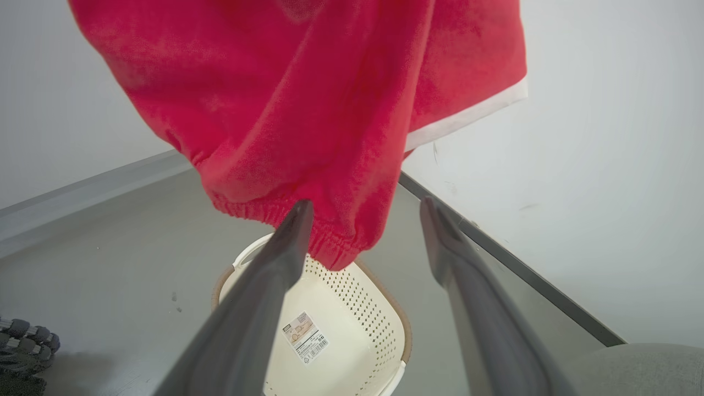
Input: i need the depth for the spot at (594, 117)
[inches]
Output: approx. 19.8 inches
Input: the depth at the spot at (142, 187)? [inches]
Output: approx. 31.2 inches
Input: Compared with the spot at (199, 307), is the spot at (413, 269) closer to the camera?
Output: no
